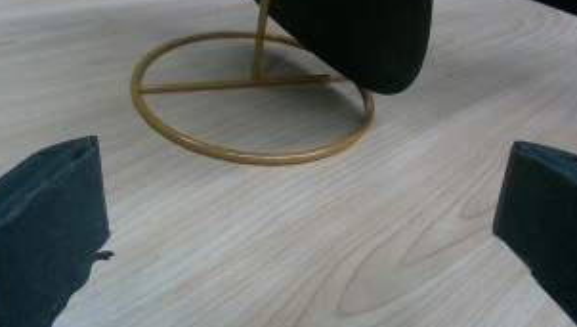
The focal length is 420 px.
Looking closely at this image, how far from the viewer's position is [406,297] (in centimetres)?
17.2

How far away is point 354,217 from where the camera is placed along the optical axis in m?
0.201

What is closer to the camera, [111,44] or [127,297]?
[127,297]

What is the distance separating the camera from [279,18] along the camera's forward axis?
0.266m

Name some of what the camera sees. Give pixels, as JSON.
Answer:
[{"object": "thin gold wire stand", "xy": [255, 100]}]

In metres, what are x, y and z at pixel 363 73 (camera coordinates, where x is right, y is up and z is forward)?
(0.042, 0.051, 0.235)

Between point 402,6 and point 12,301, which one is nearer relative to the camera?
point 12,301

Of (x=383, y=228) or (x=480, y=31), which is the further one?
(x=480, y=31)

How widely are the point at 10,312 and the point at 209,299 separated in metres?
0.103

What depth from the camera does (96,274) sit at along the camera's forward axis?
157 millimetres

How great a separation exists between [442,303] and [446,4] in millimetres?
401

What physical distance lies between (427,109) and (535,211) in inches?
8.55

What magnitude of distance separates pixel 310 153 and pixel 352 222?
0.047 metres

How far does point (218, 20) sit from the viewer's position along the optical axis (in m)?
0.353

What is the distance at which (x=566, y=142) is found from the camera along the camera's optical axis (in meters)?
0.282

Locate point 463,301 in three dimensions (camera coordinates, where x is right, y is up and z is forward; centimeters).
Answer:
(7.0, -5.5, 17.5)

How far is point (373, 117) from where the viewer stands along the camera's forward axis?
0.270 m

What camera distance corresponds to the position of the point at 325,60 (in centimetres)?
25.7
